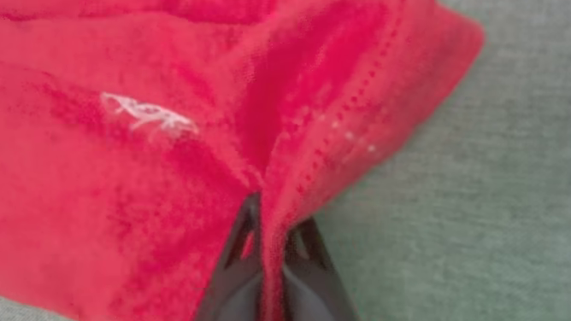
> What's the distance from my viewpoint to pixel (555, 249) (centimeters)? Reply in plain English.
Looks like 8.9 centimeters.
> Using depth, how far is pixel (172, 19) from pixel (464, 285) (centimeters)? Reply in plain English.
Estimated: 9.5 centimeters.
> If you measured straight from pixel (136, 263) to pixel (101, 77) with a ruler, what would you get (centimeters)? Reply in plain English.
Just about 5.3 centimeters.
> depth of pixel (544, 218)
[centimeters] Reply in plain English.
Somewhere near 8.9 centimeters.
